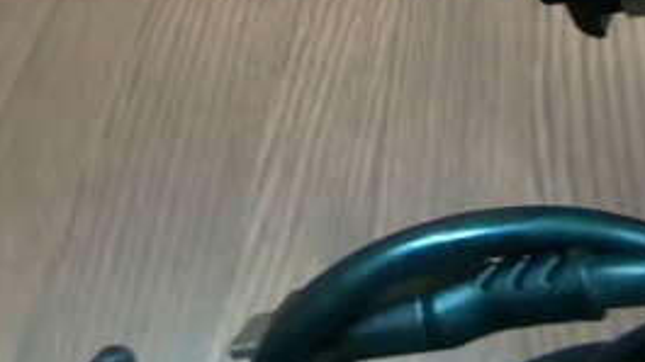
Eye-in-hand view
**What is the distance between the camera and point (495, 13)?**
21.5 in

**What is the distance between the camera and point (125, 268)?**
18.8 in

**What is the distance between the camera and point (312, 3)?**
22.5 in

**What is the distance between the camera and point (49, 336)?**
18.1 in

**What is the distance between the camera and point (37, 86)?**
22.3 in

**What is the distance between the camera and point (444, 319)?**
3.9 in

